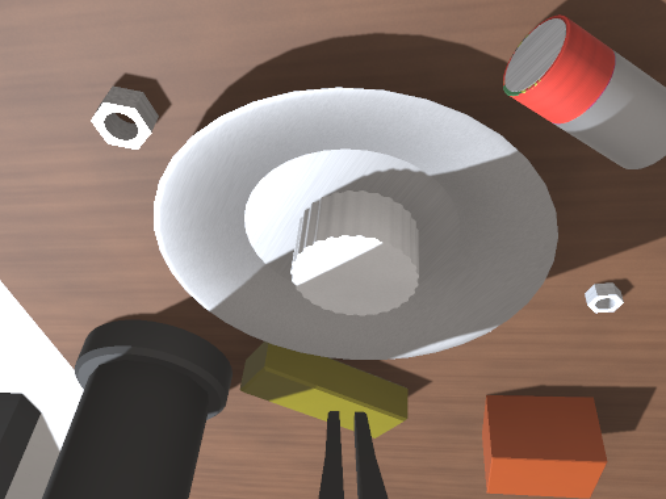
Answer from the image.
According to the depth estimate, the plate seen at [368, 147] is 22.4 cm from the camera.
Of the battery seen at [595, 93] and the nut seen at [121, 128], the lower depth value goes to the battery.
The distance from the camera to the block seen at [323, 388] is 33.0 cm.
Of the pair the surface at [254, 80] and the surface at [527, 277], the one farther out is the surface at [527, 277].
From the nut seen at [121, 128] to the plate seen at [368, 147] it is 9.3 cm.
